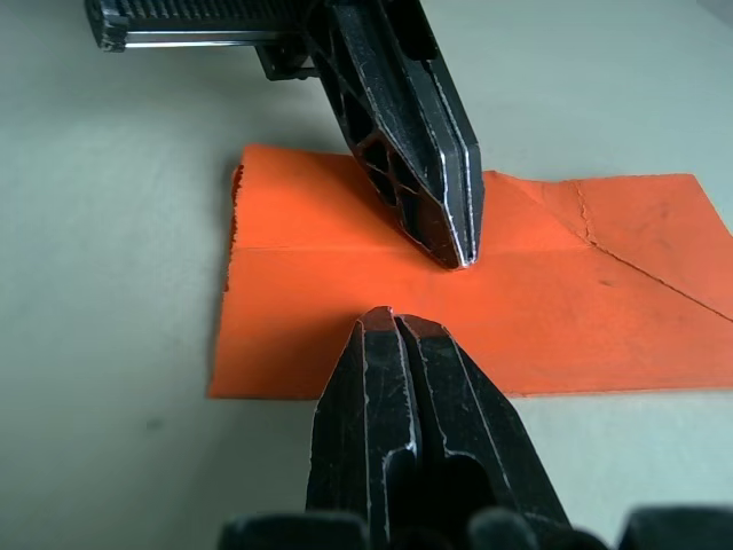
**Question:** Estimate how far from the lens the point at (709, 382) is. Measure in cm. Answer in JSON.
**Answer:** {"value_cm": 10.8}

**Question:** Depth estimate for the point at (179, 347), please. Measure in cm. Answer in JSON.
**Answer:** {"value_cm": 10.0}

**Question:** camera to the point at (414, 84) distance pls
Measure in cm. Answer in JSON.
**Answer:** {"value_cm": 10.7}

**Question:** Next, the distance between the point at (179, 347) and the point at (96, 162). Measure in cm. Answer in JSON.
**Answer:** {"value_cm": 6.6}

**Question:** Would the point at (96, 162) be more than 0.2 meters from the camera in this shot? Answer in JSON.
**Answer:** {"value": false}

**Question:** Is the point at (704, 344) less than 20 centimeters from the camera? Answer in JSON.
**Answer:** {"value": true}

